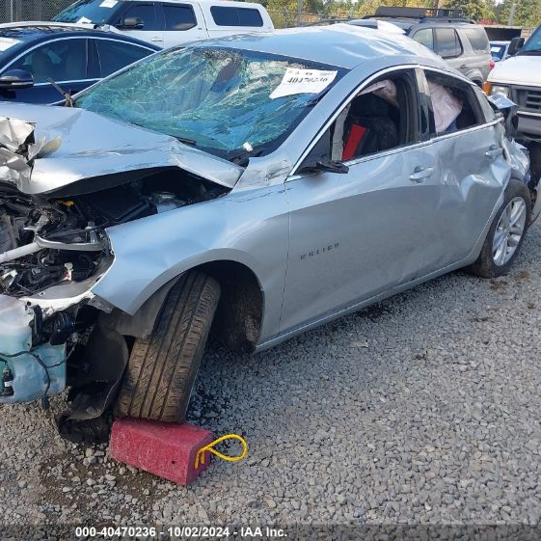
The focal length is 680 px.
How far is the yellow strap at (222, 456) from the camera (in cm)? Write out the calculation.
Edge pixels: (195, 455), (248, 445)
Actual size ~ 22.6 cm
Apparent size = sqrt((248 - 195)**2 + (455 - 445)**2) = 54 px
Depth = focal length * actual size / apparent size = 680 * 22.6 / 54 = 284.6 cm
